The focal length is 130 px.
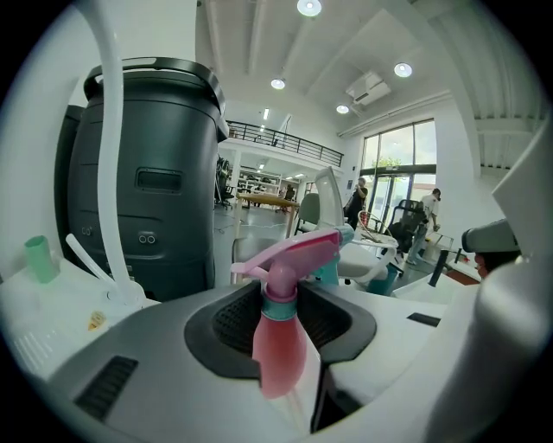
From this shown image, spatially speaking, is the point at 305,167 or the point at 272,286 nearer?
the point at 272,286

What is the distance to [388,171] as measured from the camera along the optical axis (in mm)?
3876

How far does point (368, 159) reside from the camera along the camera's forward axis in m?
4.770

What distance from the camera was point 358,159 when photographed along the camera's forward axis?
16.337 ft

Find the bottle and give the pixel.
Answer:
(280,337)

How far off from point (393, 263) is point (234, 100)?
7022 mm

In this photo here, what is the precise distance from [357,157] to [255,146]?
4.500m

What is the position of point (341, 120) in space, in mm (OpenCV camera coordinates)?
(3179, -4804, 5088)

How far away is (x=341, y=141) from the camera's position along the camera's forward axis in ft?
18.312

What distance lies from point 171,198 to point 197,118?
0.240m

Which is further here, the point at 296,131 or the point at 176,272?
the point at 296,131

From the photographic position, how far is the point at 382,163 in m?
4.123

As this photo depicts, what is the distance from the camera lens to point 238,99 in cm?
406.2

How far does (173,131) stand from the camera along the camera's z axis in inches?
9.88

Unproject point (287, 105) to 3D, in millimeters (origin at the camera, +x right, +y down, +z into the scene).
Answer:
(450, -4777, 4485)

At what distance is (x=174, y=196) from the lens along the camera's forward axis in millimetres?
298

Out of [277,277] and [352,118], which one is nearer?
[277,277]

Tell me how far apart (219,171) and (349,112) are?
20.454ft
